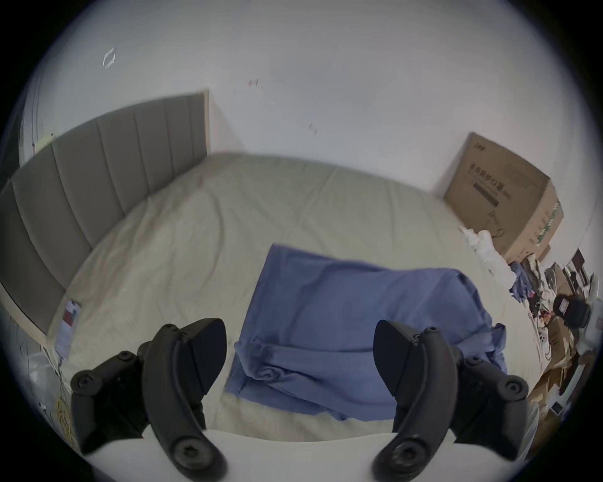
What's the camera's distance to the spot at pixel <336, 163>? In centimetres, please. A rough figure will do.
Approx. 91 centimetres.

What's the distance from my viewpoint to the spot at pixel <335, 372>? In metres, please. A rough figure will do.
Approx. 0.22 metres.

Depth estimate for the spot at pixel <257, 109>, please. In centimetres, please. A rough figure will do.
Approx. 74 centimetres.

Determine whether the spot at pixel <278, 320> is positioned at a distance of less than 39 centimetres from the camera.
Yes.

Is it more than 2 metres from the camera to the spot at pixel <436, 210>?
No.

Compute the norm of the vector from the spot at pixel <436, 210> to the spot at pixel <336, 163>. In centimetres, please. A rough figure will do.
Approx. 59 centimetres.

